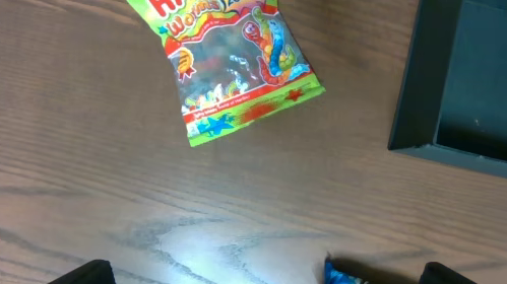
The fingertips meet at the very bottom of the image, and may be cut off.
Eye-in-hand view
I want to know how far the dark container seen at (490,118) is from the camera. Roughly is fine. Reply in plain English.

It's 14 in away.

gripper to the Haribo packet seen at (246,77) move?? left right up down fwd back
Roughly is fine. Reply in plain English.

Move 1 in to the left, 0 in up and 10 in forward.

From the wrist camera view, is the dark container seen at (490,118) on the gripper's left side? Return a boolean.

False

